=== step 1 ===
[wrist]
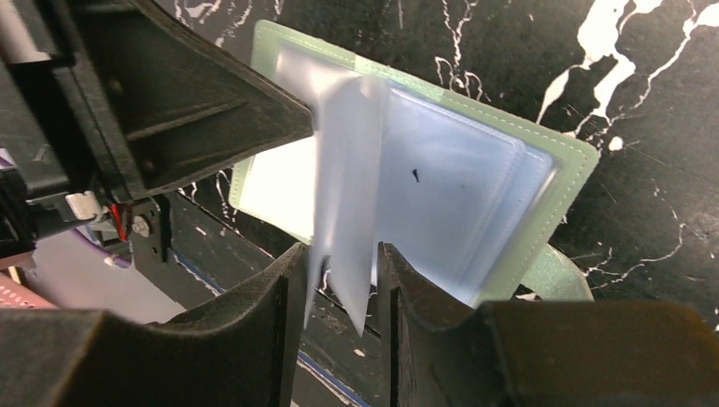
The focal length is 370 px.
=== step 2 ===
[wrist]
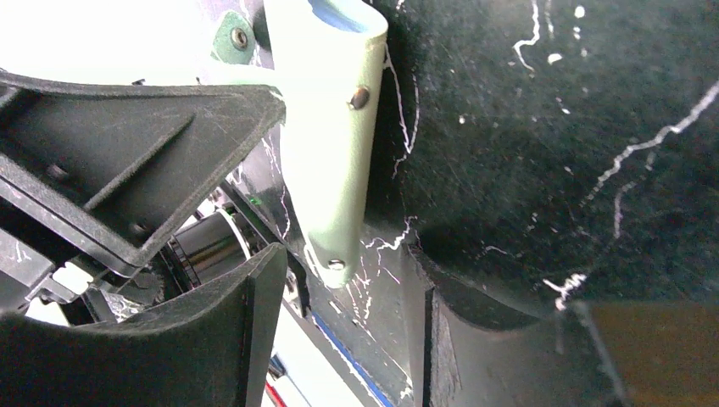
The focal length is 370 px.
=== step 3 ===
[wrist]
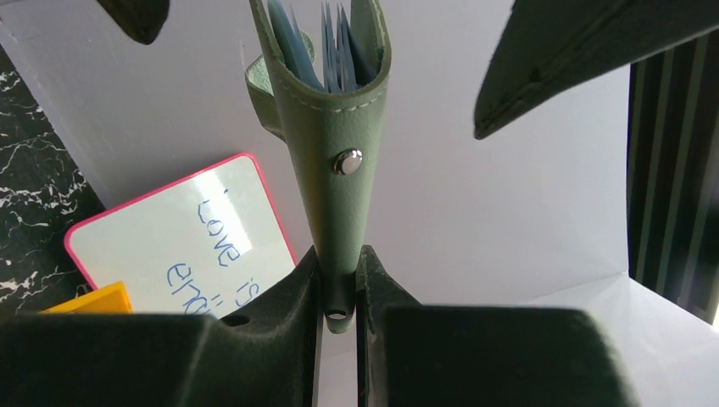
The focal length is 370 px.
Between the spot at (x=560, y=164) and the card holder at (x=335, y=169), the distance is 80.3 centimetres.
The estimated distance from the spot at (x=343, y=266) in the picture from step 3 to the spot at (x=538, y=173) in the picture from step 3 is 75.2 centimetres.
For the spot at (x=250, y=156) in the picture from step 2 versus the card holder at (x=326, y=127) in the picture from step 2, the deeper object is the spot at (x=250, y=156) in the picture from step 2.
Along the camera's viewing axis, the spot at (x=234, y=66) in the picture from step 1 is 14.0 centimetres out.
